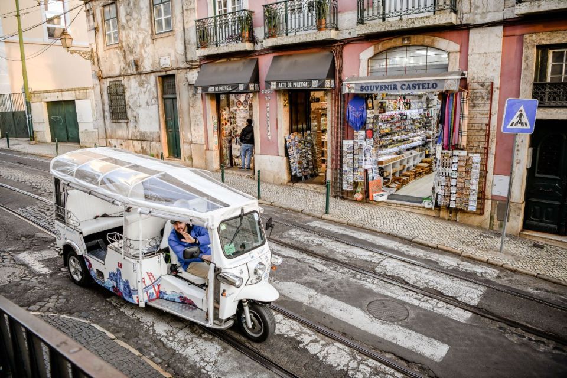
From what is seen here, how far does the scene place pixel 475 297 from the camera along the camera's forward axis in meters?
6.96

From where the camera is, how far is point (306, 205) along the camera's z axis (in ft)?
40.1

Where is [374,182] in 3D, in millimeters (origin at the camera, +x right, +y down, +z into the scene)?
(2672, -200, 12547)

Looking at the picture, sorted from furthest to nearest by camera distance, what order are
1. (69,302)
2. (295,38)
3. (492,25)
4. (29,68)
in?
(29,68)
(295,38)
(492,25)
(69,302)

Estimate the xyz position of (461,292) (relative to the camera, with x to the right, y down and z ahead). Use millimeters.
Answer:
(2997, 1734, 7164)

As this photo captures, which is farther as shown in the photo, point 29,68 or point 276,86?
point 29,68

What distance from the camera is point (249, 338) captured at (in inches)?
221

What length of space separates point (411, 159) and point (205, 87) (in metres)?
7.94

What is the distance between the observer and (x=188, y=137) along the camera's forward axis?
17.8 m

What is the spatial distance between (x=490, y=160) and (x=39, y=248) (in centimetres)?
1029

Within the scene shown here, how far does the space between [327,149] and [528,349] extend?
8778 mm

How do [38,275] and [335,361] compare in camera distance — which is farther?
[38,275]

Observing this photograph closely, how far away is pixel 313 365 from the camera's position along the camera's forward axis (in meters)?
5.16

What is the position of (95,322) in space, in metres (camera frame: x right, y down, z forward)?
(-2.69, 1.91, 6.10)

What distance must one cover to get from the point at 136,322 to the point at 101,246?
170cm

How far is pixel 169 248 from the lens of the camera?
6.12 metres

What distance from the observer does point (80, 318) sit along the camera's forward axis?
6180 mm

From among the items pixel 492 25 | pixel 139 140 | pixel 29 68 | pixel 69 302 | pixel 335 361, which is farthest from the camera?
pixel 29 68

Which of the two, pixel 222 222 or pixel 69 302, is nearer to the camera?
pixel 222 222

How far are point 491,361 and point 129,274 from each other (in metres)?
4.90

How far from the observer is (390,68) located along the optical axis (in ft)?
39.2

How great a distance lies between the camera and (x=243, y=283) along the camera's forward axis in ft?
17.6

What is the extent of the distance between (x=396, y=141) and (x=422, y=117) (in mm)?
2971
